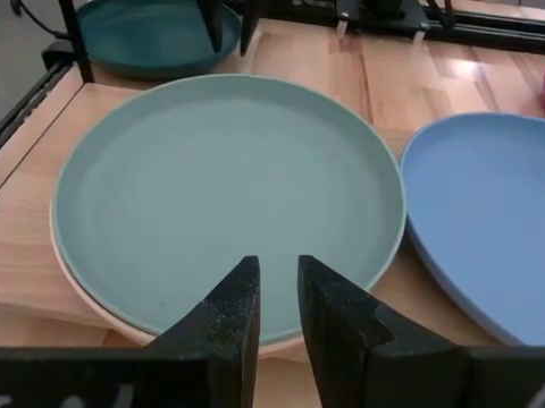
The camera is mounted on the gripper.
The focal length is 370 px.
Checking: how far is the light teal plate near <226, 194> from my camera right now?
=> 232 mm.
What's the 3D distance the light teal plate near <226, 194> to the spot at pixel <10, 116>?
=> 252 mm.
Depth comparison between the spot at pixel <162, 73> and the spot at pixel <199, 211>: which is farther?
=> The spot at pixel <162, 73>.
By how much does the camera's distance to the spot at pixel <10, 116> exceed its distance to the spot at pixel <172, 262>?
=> 135 mm.
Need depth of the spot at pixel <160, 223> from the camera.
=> 211 mm.
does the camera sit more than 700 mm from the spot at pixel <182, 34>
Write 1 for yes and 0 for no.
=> 0
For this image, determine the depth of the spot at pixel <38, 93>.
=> 359 mm.
